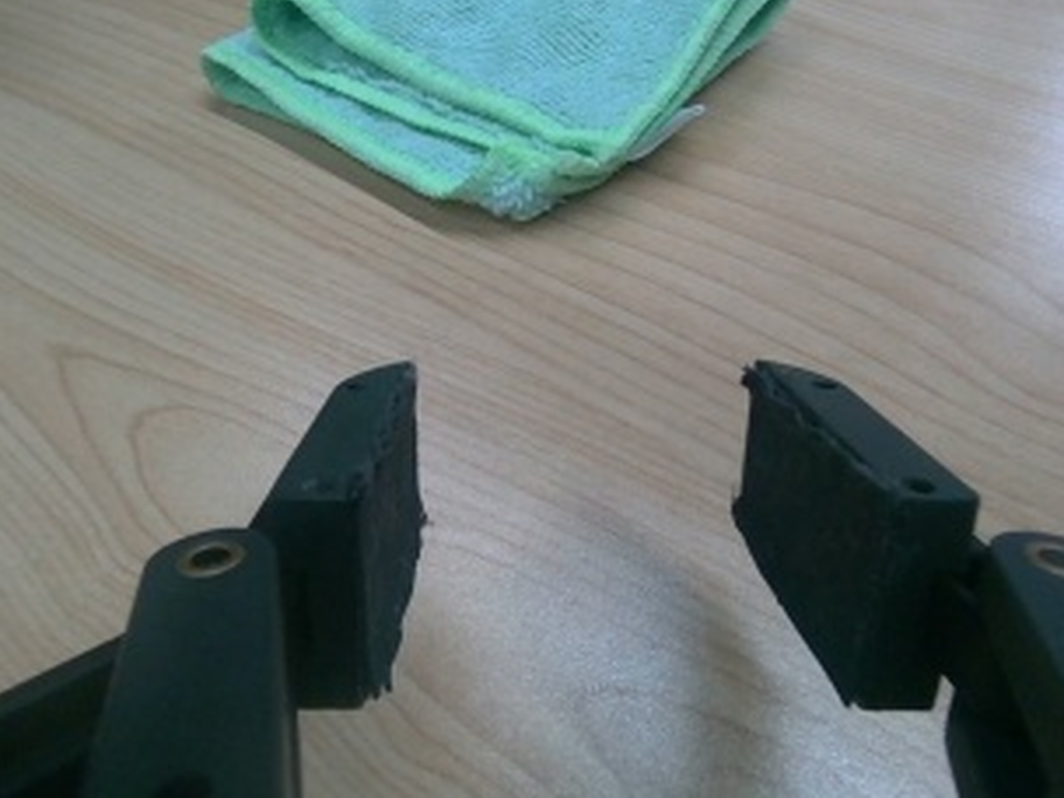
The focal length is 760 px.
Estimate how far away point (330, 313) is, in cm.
16.5
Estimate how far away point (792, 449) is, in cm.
7.7
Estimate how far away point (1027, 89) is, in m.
0.209
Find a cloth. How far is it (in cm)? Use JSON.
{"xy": [498, 75], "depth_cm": 18.9}
